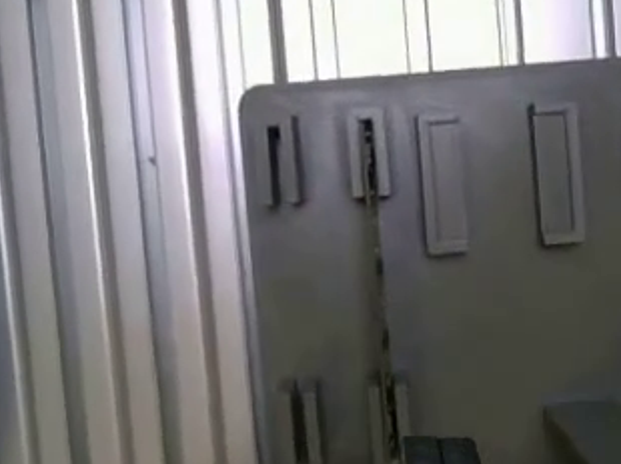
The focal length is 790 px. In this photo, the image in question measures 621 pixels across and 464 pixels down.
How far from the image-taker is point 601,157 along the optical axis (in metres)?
0.319

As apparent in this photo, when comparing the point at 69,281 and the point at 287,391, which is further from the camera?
the point at 69,281

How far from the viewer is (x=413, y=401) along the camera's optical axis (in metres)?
0.329

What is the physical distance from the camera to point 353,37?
1.088ft

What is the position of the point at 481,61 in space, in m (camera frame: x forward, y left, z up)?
(0.328, -0.073, 0.073)

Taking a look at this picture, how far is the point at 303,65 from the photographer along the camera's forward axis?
1.095ft

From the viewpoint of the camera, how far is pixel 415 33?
0.333m

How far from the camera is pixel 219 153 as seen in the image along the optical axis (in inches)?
13.34

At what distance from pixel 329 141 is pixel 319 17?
0.055 metres

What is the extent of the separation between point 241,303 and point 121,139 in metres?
0.086

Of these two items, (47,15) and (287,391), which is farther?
(47,15)

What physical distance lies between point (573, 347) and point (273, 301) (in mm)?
128

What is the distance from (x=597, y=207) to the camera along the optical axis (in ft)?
1.051

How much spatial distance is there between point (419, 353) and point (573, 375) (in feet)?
0.216

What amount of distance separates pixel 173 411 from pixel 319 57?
0.539 feet

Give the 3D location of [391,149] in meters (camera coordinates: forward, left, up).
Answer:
(0.325, -0.034, 0.034)

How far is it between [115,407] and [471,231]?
169mm

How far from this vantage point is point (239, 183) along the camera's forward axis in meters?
0.339

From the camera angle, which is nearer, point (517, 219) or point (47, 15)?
point (517, 219)

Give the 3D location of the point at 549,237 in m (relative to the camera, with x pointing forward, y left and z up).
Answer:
(0.315, -0.098, -0.002)

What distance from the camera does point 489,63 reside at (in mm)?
328
